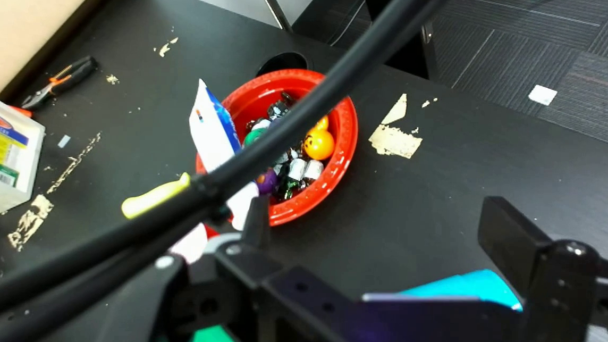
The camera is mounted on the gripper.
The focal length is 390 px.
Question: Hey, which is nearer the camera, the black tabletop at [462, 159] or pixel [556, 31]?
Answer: The black tabletop at [462, 159]

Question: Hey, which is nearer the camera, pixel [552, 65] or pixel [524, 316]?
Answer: Pixel [524, 316]

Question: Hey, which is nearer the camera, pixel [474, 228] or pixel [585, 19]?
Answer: Pixel [474, 228]

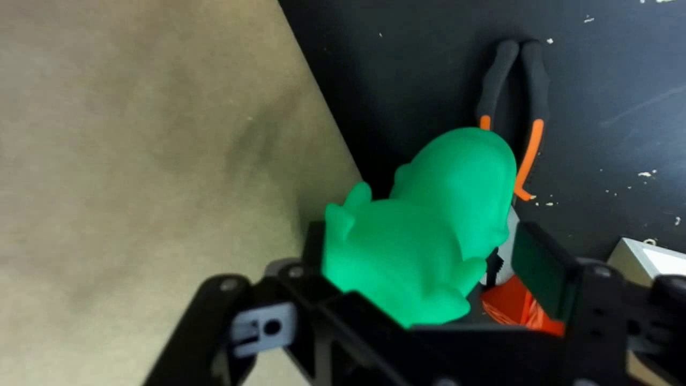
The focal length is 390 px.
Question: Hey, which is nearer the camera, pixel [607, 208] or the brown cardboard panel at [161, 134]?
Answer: The brown cardboard panel at [161, 134]

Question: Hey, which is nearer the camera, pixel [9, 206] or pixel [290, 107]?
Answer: Pixel [9, 206]

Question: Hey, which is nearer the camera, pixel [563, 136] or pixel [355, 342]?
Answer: Pixel [355, 342]

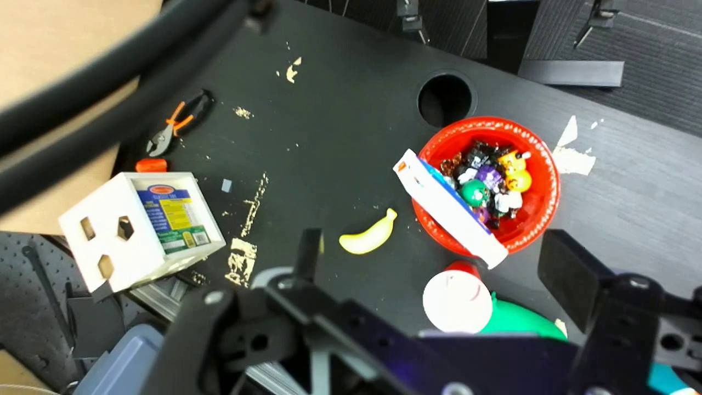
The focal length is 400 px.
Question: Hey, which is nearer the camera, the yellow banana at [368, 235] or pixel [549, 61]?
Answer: The yellow banana at [368, 235]

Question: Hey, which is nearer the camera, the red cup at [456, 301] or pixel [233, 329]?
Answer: Pixel [233, 329]

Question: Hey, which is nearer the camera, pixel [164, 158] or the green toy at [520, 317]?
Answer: The green toy at [520, 317]

